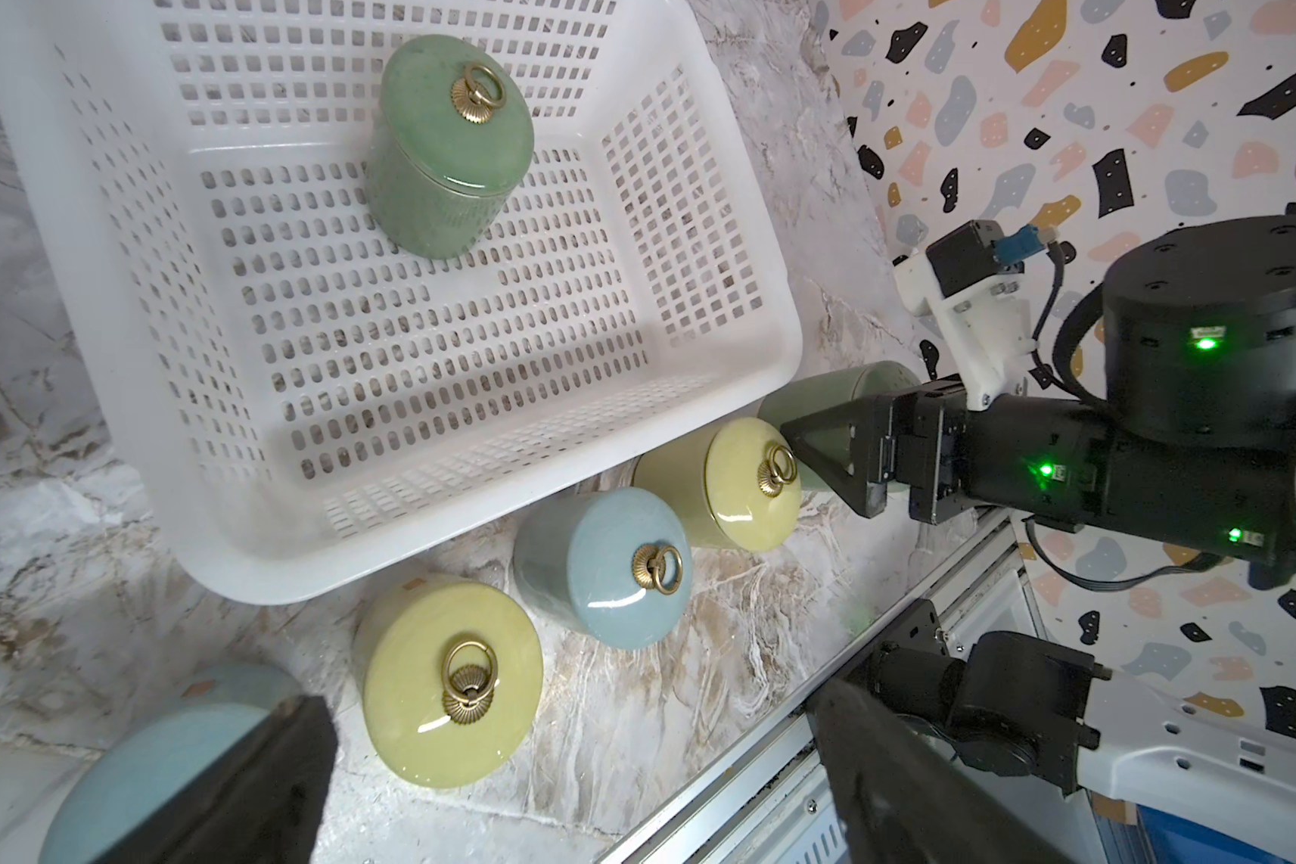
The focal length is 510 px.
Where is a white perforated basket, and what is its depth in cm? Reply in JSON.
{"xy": [351, 396], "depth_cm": 29.3}
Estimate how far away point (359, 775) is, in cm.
27.1
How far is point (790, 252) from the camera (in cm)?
51.1
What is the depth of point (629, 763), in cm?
34.4
